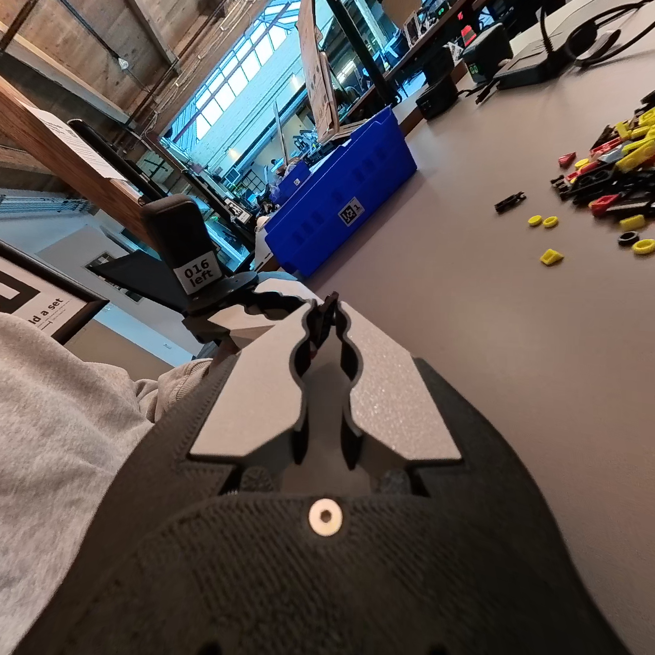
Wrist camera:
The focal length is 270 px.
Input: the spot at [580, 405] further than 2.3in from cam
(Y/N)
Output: Y
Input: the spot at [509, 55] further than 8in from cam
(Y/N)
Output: Y
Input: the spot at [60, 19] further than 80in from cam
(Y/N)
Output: Y
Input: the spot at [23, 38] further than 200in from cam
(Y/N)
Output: N
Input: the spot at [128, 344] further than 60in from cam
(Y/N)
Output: Y
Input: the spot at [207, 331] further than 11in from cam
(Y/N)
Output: N
